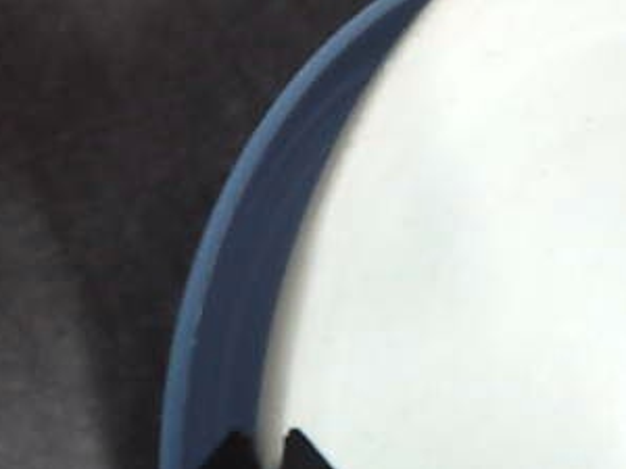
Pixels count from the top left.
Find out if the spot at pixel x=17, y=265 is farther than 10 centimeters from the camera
Yes.
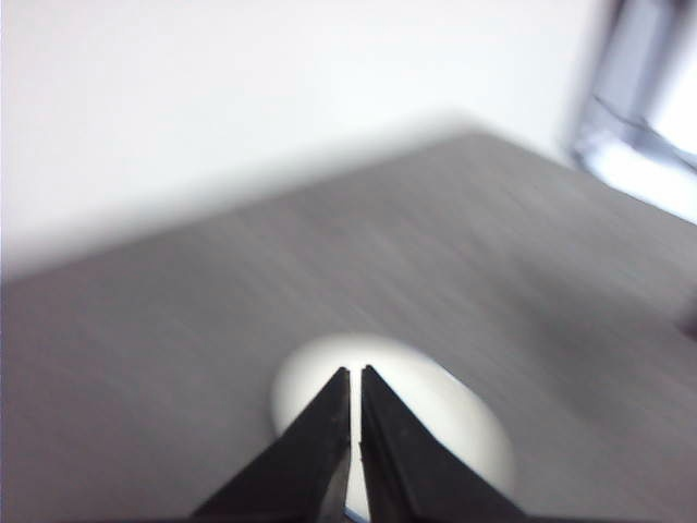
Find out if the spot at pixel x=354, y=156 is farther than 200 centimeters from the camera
No.
